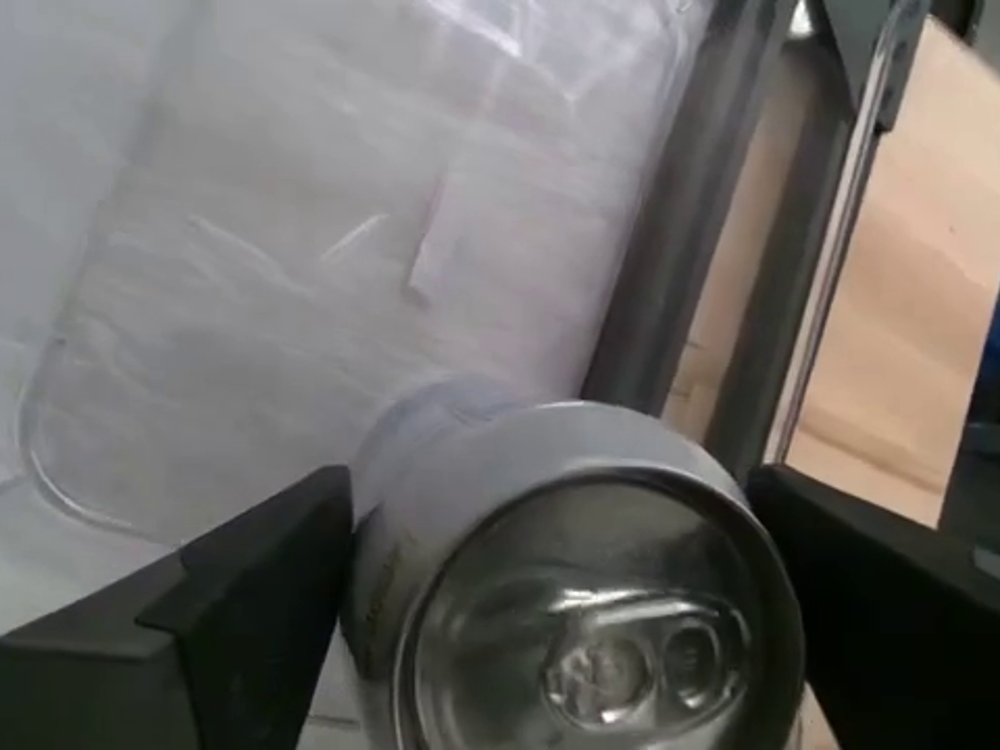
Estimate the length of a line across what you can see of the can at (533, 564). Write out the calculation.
Actual span ≈ 5.8 cm
Edges: (355, 564), (780, 564)
Span in the image = 780 - 355 = 425 px
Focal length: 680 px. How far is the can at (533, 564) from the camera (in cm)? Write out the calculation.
Depth = focal length × actual span / span in the image = 680 × 5.8 / 425 = 9.3 cm
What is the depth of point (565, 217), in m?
0.233
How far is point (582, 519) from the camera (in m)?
0.087
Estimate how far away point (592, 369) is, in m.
0.237
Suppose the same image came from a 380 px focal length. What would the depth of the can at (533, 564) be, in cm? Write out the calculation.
Depth = focal length × actual span / span in the image = 380 × 5.8 / 425 = 5.2 cm
